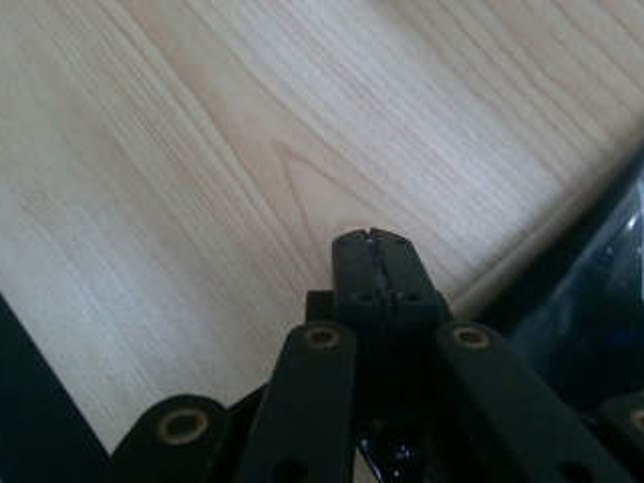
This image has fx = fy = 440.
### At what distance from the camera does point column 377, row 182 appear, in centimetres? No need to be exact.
The distance between the lens and point column 377, row 182 is 13cm.

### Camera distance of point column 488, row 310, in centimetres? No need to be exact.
Point column 488, row 310 appears at a camera distance of 9cm.

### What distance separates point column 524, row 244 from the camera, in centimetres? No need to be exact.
Measured from the camera, point column 524, row 244 is 12cm away.

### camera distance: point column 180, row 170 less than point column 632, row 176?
No.

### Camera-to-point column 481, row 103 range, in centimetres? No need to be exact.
Seen from the camera, point column 481, row 103 lies at a depth of 13cm.

